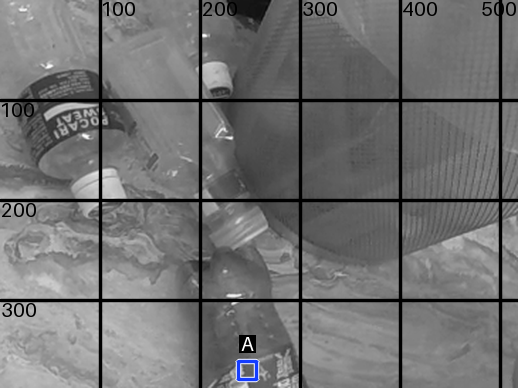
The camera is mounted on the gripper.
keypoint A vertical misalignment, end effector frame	down: 176 millimetres
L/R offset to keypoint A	right: 9 millimetres
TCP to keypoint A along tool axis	165 millimetres
